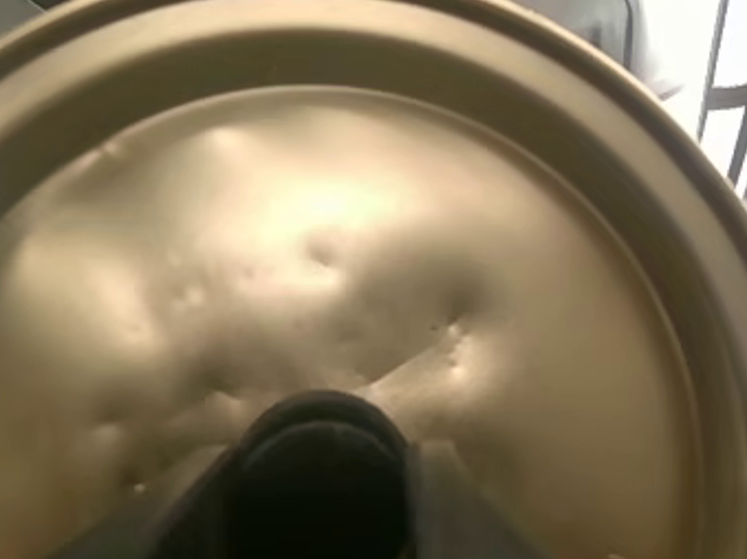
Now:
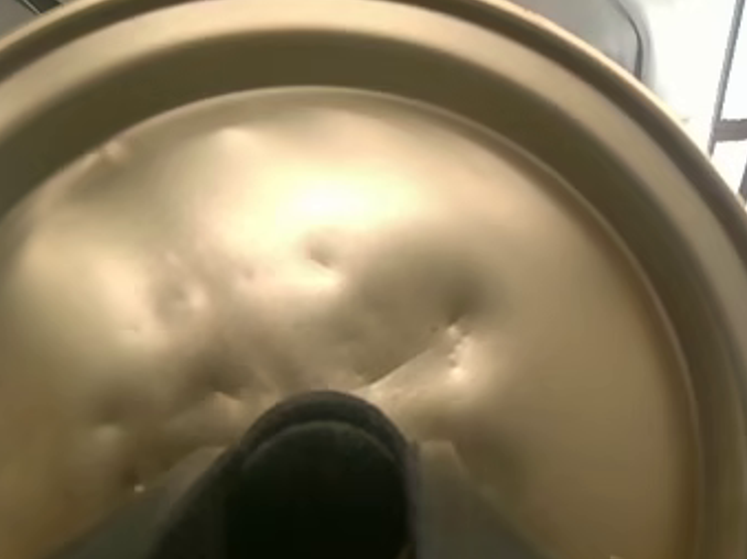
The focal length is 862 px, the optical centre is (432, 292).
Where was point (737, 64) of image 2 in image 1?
[728, 31]
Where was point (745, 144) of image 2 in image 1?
[738, 111]
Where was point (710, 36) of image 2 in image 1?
[701, 3]
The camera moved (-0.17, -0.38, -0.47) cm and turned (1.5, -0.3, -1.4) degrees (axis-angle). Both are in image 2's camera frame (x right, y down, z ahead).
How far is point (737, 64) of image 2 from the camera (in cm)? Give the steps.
Match in image 1: (728, 31)
Lens distortion: small
Corrected for the turn = (728, 31) rotated by (-1.5, 0.3, 1.4) degrees = (737, 62)
Disparity in y = 62 − 64 = -2 px, too small to triangulate
Depth by eye ≈ 232.6 cm
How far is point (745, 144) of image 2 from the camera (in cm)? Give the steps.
Match in image 1: (738, 111)
Lens distortion: small
Corrected for the turn = (738, 111) rotated by (-1.5, 0.3, 1.4) degrees = (746, 142)
Disparity in y = 142 − 144 = -2 px, too small to triangulate
Depth by eye ≈ 282.1 cm
